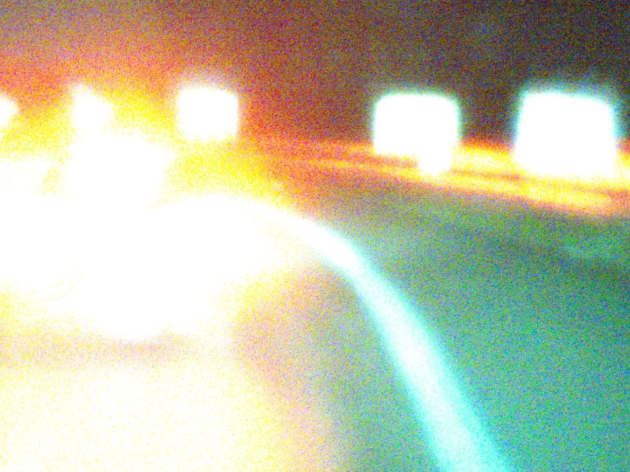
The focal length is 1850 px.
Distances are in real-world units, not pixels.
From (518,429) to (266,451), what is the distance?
152 cm

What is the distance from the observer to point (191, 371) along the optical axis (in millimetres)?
12470

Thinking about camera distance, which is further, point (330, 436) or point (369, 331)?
point (369, 331)

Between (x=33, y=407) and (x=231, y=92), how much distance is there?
45.1m

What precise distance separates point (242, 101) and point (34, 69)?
15350 mm

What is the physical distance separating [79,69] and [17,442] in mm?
53337

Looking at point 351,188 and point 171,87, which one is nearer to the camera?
point 351,188

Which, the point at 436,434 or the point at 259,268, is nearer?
the point at 436,434

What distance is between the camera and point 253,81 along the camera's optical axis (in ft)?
183

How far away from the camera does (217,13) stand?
182 feet

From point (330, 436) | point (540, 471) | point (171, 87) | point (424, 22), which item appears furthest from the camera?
point (171, 87)

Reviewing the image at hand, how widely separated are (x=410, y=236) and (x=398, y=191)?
3.39 ft

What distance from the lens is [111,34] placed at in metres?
61.9

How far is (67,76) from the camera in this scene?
2442 inches

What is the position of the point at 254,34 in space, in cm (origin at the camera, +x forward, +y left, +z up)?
(5550, 183, 603)

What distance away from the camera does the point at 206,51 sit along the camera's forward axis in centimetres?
5538

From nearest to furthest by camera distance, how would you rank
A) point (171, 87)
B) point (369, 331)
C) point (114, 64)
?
1. point (369, 331)
2. point (171, 87)
3. point (114, 64)

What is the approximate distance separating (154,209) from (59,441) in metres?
3.49

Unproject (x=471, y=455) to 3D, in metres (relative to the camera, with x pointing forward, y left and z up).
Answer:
(9.33, -0.79, -1.10)

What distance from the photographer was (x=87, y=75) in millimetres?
62055

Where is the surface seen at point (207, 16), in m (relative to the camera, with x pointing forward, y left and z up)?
(55.39, 3.22, 6.54)

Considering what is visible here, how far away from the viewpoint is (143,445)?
9.47m

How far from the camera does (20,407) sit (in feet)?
35.2
